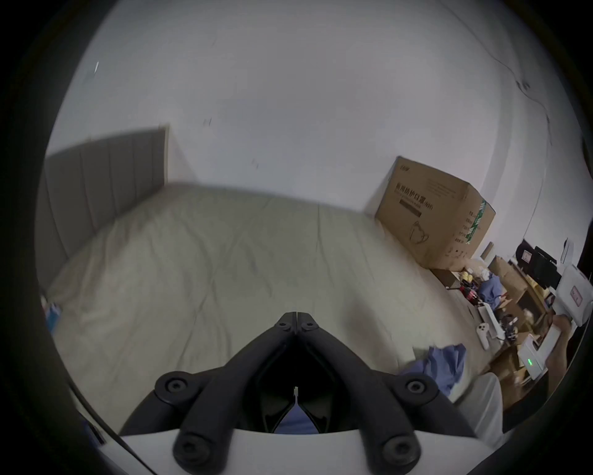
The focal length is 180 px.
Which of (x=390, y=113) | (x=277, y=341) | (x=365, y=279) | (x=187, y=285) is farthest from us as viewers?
(x=390, y=113)

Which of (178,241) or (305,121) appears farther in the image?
(305,121)

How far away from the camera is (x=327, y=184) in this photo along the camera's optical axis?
1091 mm

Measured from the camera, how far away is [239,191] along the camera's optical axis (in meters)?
0.97

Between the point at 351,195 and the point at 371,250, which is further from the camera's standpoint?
the point at 351,195

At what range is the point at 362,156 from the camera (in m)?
1.00

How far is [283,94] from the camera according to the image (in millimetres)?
754

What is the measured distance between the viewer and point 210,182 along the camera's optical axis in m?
0.98

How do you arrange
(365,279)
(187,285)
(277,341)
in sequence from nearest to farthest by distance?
(277,341) → (187,285) → (365,279)

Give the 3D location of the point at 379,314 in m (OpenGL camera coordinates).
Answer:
(0.238, -0.220, -0.439)

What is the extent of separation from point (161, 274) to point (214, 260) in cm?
15.8

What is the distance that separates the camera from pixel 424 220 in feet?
2.59

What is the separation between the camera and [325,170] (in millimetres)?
1034

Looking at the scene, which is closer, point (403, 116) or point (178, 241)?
point (178, 241)

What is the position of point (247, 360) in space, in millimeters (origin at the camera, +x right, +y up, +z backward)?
(-21, -51, -60)

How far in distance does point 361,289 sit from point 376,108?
3.485 ft

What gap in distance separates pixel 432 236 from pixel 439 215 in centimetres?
11.4

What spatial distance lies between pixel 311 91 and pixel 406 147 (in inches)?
29.50

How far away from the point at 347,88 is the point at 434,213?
85.8cm

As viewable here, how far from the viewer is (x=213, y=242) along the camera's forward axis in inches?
20.70

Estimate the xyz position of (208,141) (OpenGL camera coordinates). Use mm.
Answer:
(-518, 565, -838)

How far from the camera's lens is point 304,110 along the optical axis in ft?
2.69

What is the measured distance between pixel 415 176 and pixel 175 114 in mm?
1491
